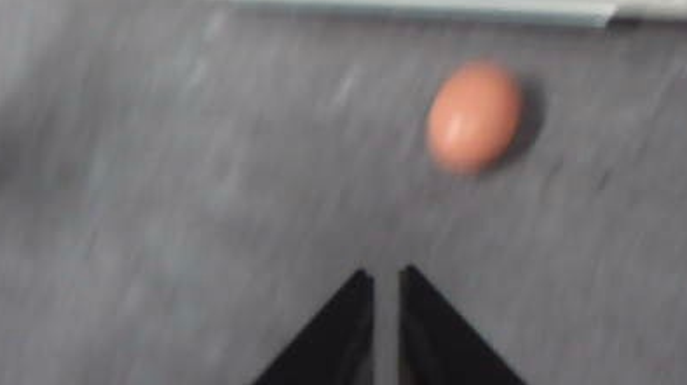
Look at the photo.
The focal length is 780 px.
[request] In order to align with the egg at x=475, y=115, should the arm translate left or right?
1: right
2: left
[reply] 1
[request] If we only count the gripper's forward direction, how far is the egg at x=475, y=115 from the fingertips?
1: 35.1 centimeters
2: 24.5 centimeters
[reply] 2
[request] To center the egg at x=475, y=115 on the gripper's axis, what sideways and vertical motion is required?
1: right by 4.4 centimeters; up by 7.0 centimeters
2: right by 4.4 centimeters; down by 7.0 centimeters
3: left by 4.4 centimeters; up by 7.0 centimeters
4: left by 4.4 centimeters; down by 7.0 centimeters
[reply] 2
